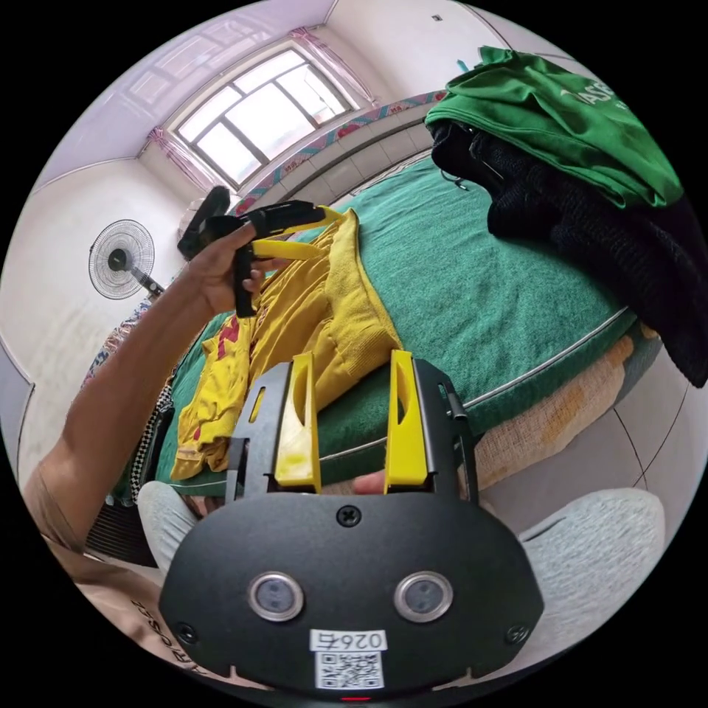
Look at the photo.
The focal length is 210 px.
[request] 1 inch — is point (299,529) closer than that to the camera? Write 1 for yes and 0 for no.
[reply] 0
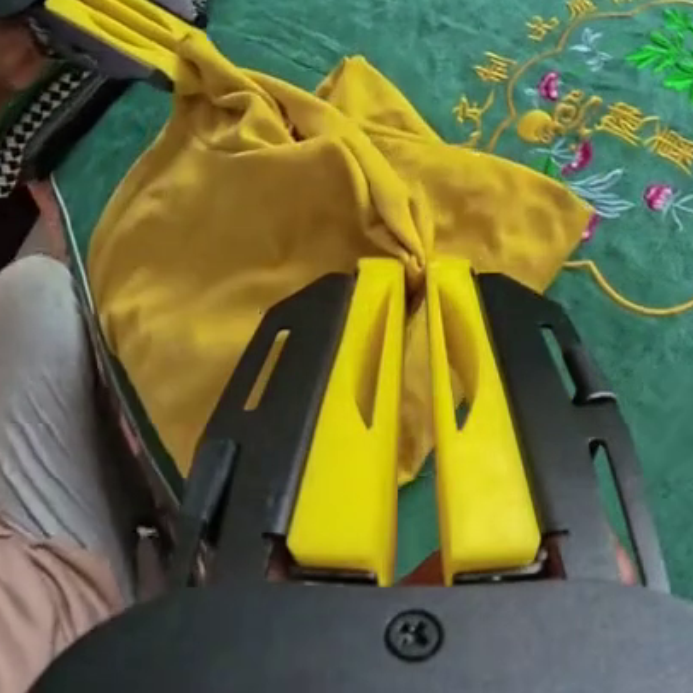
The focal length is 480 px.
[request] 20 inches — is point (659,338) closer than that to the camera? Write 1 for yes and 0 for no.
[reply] 1
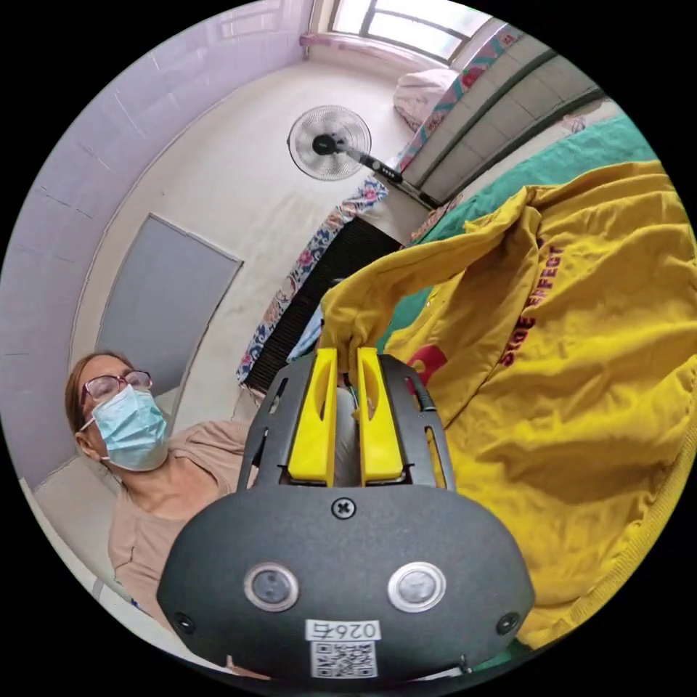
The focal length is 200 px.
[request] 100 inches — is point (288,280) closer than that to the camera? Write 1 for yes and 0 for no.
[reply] 1
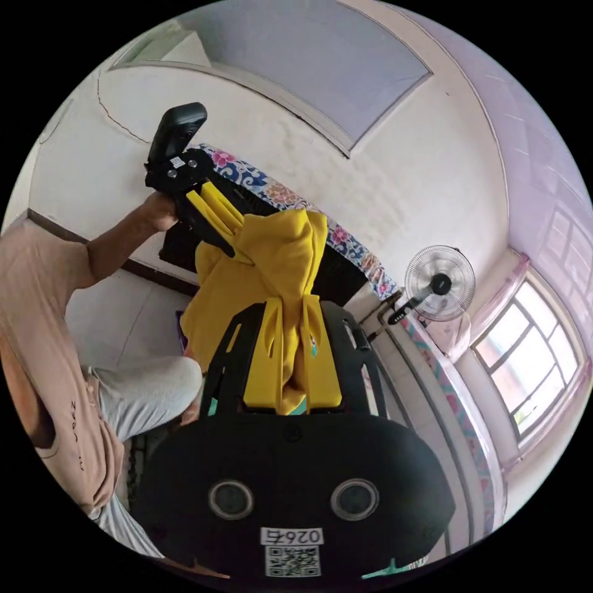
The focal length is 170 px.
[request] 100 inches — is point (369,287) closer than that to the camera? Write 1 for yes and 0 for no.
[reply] 1
